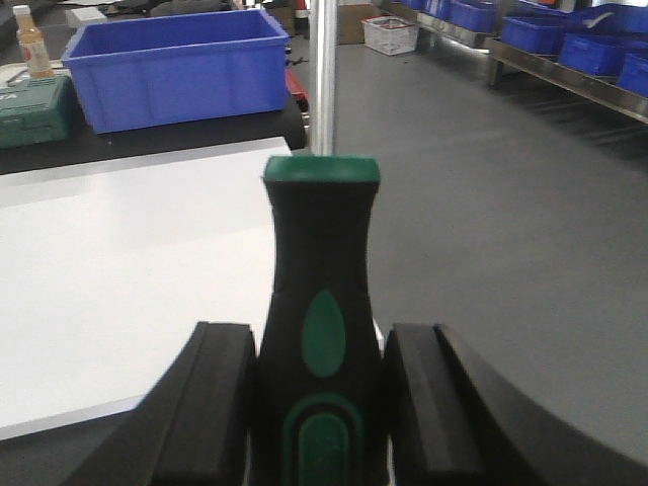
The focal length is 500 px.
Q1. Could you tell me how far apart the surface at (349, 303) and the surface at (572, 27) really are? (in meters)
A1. 3.627 m

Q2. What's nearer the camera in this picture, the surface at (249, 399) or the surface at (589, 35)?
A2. the surface at (249, 399)

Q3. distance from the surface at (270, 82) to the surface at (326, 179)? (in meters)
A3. 1.114 m

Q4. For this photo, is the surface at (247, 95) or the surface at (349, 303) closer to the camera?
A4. the surface at (349, 303)

